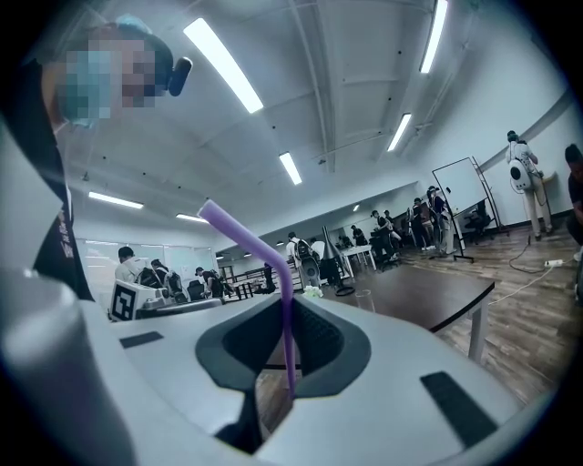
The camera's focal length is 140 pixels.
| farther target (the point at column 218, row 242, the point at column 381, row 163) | the point at column 218, row 242 |
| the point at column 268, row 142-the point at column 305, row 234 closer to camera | the point at column 268, row 142 |
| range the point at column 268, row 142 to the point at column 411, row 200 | 5.37m |
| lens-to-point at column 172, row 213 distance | 3.85m |
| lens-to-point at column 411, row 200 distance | 4.23m |
